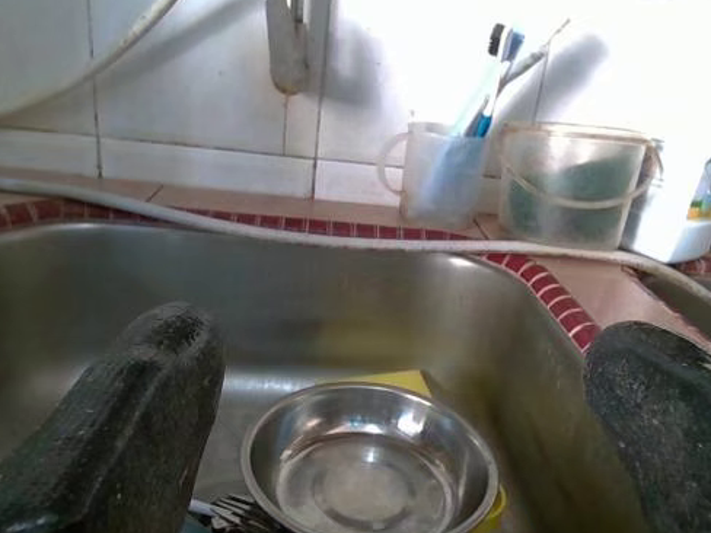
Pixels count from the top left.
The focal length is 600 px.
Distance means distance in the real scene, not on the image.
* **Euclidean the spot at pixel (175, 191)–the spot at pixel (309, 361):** 18.9 centimetres
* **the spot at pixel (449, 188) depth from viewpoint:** 48.7 centimetres
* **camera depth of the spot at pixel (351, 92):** 51.8 centimetres
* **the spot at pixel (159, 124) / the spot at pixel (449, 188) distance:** 25.6 centimetres
